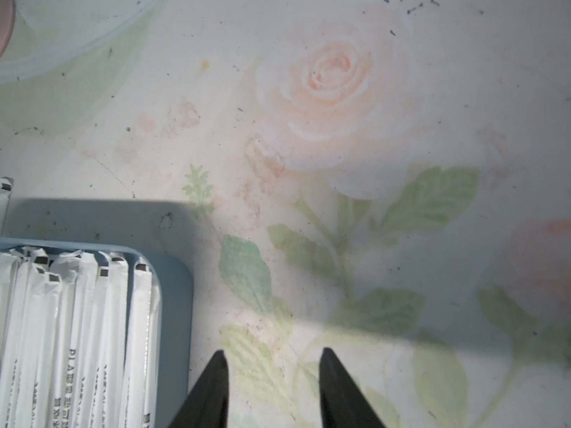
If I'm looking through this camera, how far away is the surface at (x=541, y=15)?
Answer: The depth is 14.8 centimeters.
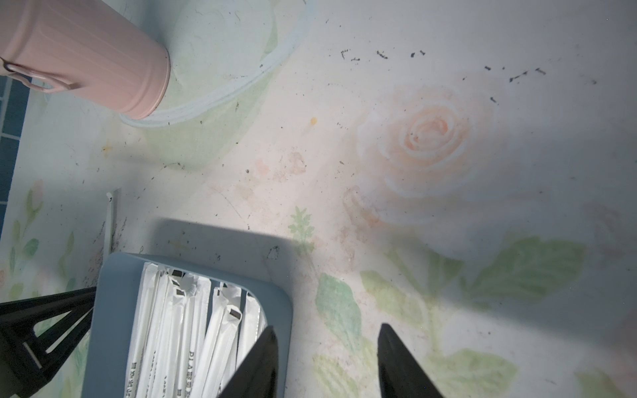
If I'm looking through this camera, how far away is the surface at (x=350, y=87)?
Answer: The depth is 17.8 centimeters.
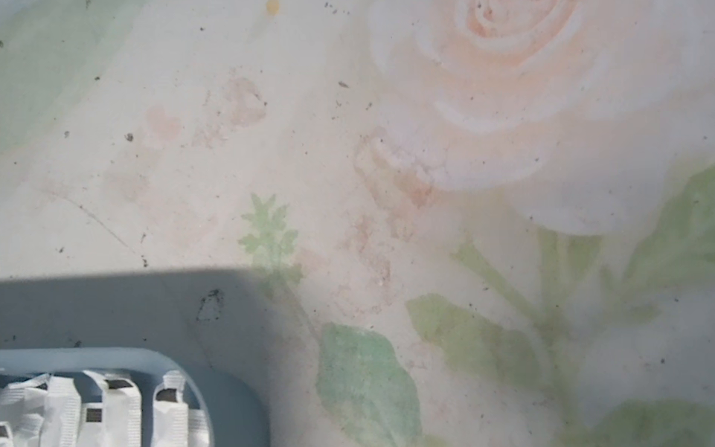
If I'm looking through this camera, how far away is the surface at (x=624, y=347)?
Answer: The depth is 14.3 centimeters.
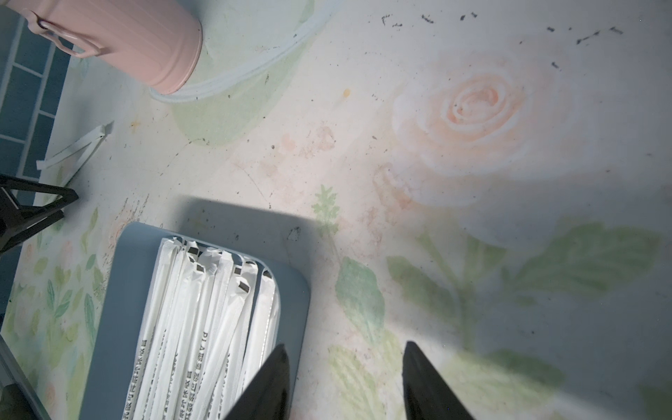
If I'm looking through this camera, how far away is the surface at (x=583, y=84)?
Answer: The depth is 12.3 centimeters.
